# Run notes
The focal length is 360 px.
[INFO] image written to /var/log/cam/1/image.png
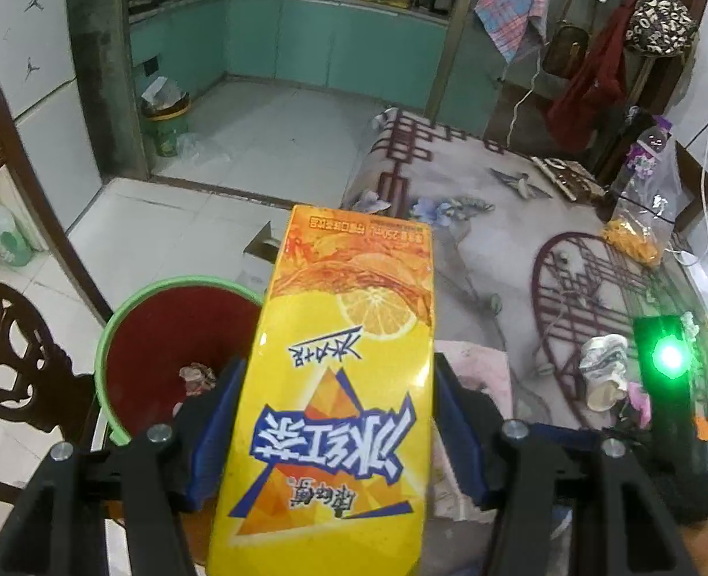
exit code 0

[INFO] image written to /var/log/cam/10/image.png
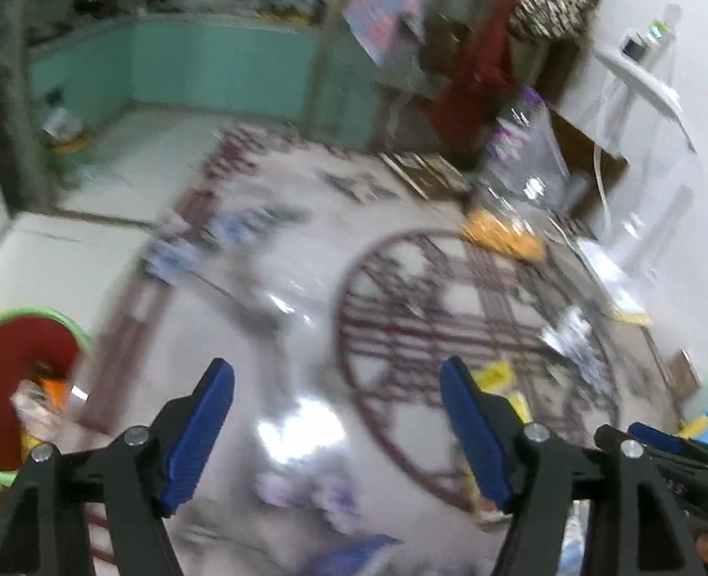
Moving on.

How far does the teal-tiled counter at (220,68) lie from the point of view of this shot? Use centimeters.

Approximately 203.8 centimeters

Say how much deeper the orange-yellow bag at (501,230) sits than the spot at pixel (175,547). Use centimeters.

Approximately 35.5 centimeters

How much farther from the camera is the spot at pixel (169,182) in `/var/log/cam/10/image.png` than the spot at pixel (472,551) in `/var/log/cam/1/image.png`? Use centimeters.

139.6 centimeters

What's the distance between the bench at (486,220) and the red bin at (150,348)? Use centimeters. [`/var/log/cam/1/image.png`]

Approximately 51.8 centimeters

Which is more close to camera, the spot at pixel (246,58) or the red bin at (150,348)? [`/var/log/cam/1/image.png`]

The red bin at (150,348)

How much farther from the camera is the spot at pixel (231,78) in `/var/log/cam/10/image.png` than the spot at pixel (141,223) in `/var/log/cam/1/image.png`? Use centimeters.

77.9 centimeters

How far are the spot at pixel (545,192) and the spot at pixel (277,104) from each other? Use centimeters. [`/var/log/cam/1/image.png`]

Approximately 207.9 centimeters

